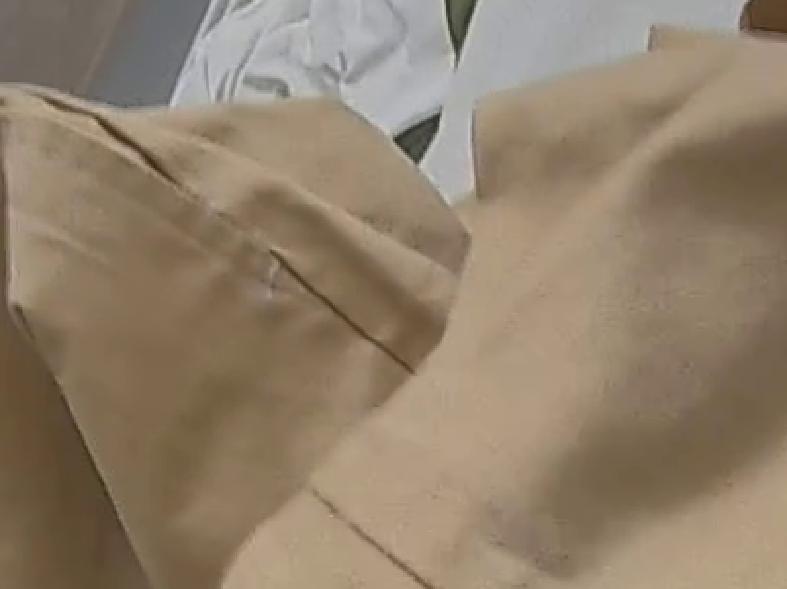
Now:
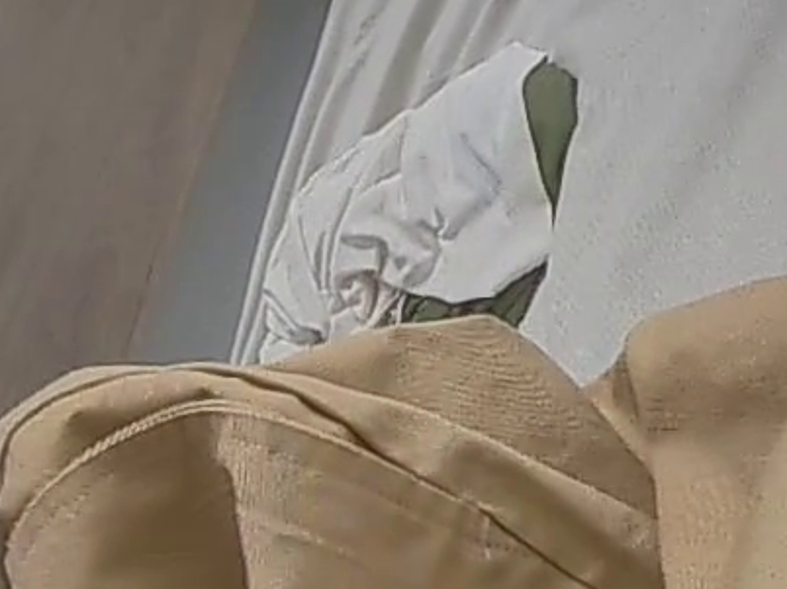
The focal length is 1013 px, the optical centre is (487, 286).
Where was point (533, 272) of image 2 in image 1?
[430, 120]
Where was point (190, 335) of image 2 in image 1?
hidden
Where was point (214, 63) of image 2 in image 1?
out of view
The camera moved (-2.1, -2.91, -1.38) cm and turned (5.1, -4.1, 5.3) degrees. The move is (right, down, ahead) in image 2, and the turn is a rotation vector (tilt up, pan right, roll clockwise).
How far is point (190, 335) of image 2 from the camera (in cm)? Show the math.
Same point in image 1: hidden, so can't triangulate
Depth: about 111.6 cm
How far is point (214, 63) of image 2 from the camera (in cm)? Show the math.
Same point in image 1: out of view, so can't triangulate
Depth: about 120.0 cm
